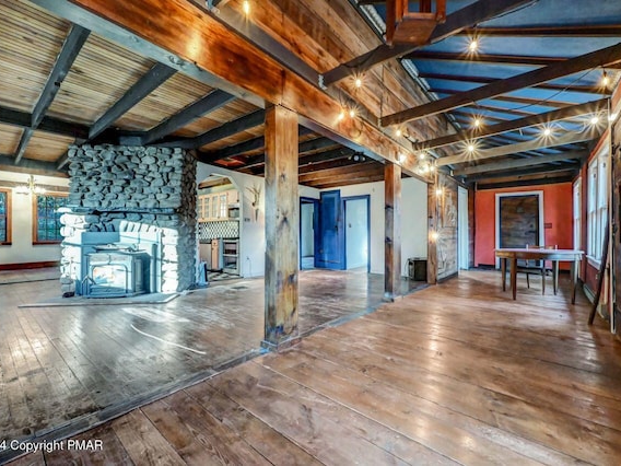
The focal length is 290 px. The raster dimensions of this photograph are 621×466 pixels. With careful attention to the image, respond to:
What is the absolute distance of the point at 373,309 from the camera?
12.7ft

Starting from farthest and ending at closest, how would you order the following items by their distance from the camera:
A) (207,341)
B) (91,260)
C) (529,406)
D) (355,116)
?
(91,260), (355,116), (207,341), (529,406)

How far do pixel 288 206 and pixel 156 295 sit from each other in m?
3.50

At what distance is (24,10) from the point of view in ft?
7.17

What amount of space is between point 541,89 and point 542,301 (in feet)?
10.0

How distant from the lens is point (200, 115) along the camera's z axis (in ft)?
12.0

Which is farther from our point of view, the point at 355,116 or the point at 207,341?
the point at 355,116

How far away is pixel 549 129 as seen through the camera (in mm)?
4106

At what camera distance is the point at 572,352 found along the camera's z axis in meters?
2.41

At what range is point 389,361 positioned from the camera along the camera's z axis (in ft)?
7.48

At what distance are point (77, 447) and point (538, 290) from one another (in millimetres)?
6361

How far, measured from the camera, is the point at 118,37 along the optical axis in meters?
1.64

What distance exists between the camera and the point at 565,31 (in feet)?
8.89

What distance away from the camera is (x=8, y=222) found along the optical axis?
7.76 meters

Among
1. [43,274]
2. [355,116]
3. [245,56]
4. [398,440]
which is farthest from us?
[43,274]

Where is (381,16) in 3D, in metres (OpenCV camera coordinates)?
(0.87, -2.65, 3.48)

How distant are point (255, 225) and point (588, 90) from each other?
630 centimetres

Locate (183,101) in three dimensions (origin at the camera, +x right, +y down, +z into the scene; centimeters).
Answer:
(-160, -167, 364)

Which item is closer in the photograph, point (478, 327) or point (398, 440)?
point (398, 440)

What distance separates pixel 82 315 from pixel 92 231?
5.92 feet

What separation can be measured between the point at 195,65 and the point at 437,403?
2608mm

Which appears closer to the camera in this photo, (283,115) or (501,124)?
(283,115)

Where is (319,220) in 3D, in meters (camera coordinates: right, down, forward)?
(0.30, -0.39, 8.82)
